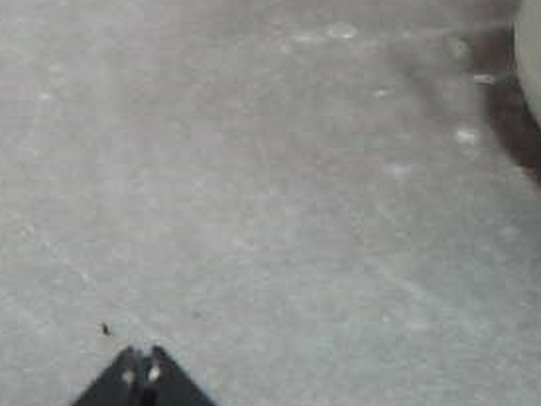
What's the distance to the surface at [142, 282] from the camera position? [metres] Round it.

0.28 m

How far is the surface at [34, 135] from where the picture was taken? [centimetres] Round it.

34 cm

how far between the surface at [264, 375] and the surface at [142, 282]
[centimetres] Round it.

5 cm

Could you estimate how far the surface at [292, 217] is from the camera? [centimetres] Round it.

32 cm

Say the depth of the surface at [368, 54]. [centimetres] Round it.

41 cm

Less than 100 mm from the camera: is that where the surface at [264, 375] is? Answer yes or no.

no

